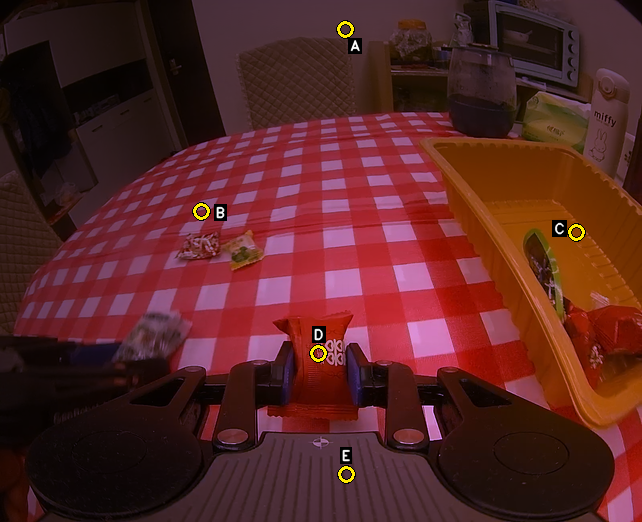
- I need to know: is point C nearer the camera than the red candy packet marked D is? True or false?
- False
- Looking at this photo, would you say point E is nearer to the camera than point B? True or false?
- True
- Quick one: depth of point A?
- Maybe 0.936 m.
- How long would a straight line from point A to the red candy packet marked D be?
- It comes to 1.348 m.
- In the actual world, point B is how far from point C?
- ~0.438 m
